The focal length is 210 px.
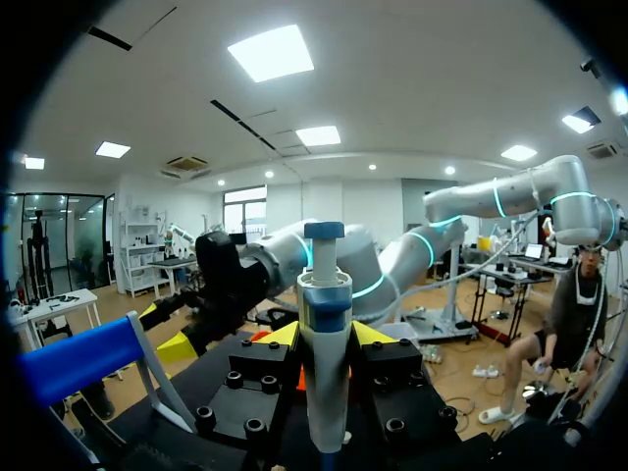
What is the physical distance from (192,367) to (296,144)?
11.508 ft

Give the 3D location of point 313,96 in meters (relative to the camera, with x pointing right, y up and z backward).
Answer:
(-0.123, 1.648, -1.876)

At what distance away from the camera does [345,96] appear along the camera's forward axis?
1881 millimetres

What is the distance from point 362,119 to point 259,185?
3975mm

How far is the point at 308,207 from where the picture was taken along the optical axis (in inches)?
214.91

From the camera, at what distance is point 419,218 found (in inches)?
198.34

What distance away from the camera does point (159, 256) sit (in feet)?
11.68

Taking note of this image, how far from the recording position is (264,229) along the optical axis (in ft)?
18.57

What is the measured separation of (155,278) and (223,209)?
3.75m

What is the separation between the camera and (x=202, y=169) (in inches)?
148.27

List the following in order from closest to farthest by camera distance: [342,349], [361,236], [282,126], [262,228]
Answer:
1. [342,349]
2. [361,236]
3. [282,126]
4. [262,228]

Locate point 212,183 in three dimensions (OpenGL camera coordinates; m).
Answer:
(-2.917, 1.629, -4.693)

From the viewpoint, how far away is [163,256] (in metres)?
3.69

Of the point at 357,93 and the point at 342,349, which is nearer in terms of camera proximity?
the point at 342,349

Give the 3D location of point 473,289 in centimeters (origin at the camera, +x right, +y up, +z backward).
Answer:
(297.2, -88.8, -333.0)

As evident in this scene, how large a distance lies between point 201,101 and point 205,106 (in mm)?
114

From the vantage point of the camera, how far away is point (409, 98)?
1.79 m

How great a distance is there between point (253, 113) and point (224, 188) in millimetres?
3942

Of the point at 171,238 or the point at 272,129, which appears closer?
the point at 171,238

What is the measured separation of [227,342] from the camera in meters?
0.63

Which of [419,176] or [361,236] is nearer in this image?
[361,236]

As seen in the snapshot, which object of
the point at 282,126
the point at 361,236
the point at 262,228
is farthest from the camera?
the point at 262,228

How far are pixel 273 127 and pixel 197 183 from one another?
10.098 feet
